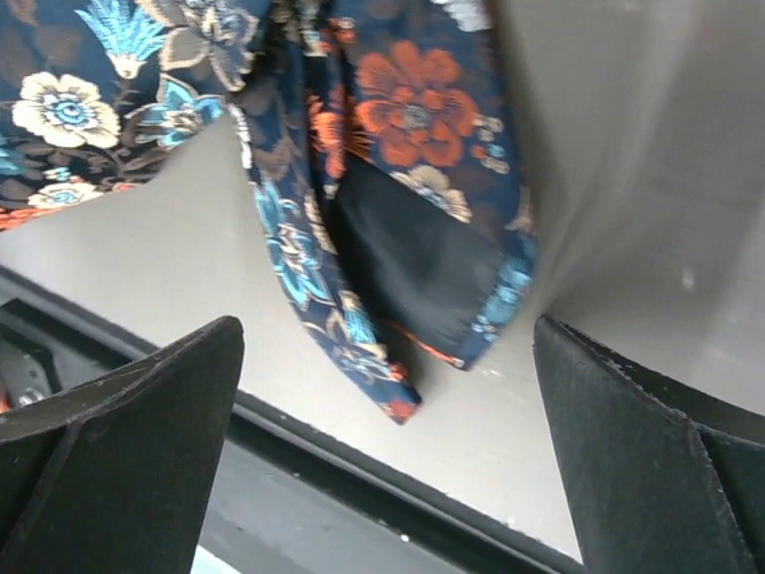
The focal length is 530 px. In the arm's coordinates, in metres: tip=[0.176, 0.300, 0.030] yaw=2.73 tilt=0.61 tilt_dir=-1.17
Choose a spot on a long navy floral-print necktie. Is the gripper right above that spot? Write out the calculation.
Long navy floral-print necktie: at (343, 46)
Where the gripper would land: (402, 313)
Offset right in the picture ≈ -0.017 m
Offset up in the picture ≈ 0.073 m
Picture right, in the arm's axes = (cos(yaw), sin(yaw)) = (cos(2.73), sin(2.73)) = (-0.916, 0.400)
Picture up, in the arm's axes = (-sin(yaw), cos(yaw)) = (-0.400, -0.916)
Move = offset right · picture right + offset up · picture up = -0.017 · (-0.916, 0.400) + 0.073 · (-0.400, -0.916) = (-0.014, -0.074) m
Target = tip + move = (0.176, 0.300) + (-0.014, -0.074) = (0.162, 0.226) m
Distance to move = √((-0.014)² + (-0.074)²) = 0.075 m
Lined up (within 0.02 m)? 0.075 ≥ 0.02, so no
